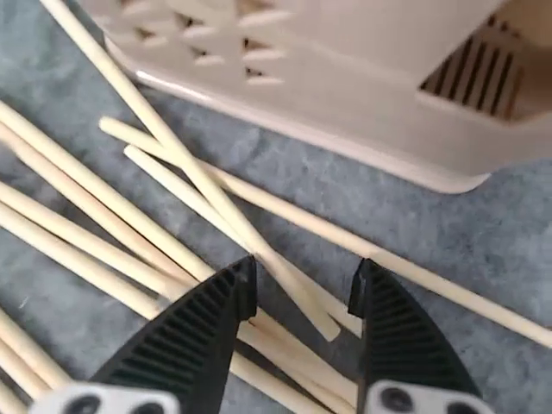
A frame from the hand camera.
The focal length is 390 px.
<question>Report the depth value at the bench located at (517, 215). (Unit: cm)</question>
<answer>approx. 14.1 cm</answer>
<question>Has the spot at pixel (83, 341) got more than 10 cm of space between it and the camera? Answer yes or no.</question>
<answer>yes</answer>
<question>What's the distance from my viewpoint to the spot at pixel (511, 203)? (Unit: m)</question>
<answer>approx. 0.141 m</answer>
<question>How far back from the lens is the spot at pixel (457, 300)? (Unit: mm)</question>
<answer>approx. 135 mm</answer>
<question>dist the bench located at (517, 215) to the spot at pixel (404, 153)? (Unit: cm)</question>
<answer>approx. 5.1 cm</answer>
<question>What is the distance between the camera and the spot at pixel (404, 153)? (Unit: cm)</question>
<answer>approx. 12.9 cm</answer>
